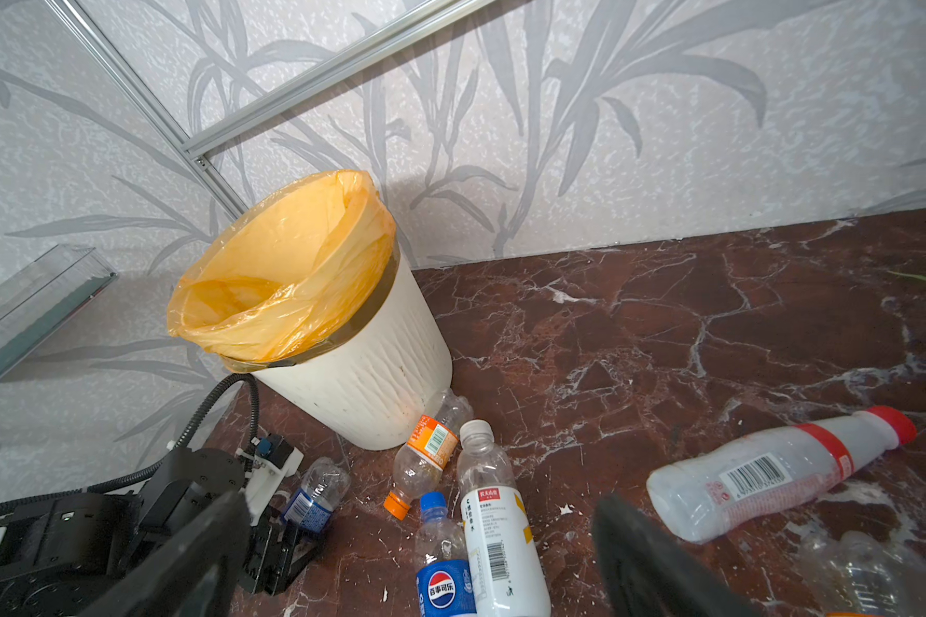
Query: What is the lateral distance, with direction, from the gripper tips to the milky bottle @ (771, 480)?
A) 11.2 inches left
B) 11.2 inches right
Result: B
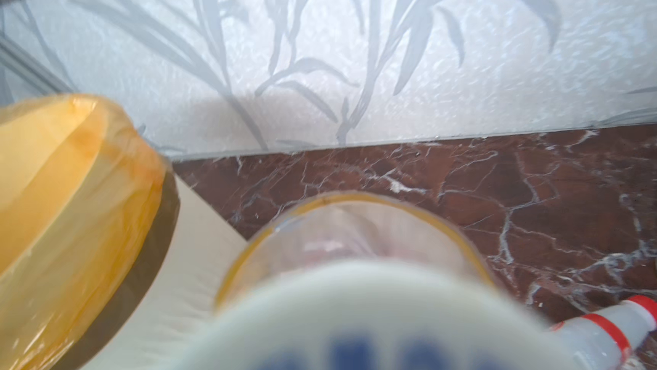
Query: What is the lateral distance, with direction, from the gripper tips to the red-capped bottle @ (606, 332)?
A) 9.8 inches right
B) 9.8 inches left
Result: A
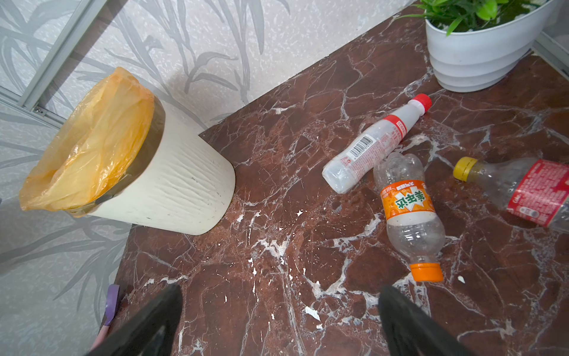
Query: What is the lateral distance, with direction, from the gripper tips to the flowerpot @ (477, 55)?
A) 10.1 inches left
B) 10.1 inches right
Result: B
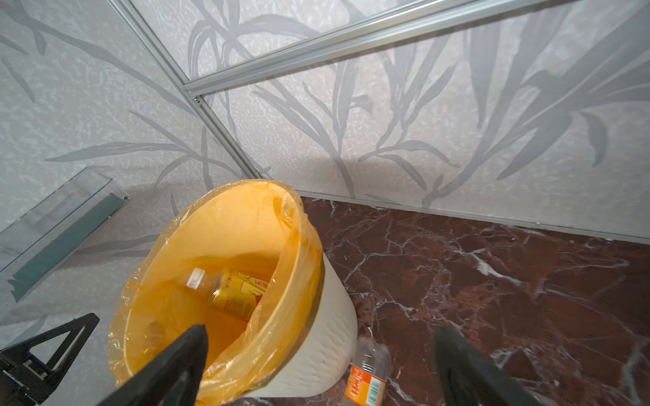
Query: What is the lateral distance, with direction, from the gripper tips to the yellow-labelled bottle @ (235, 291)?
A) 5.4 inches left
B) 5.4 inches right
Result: A
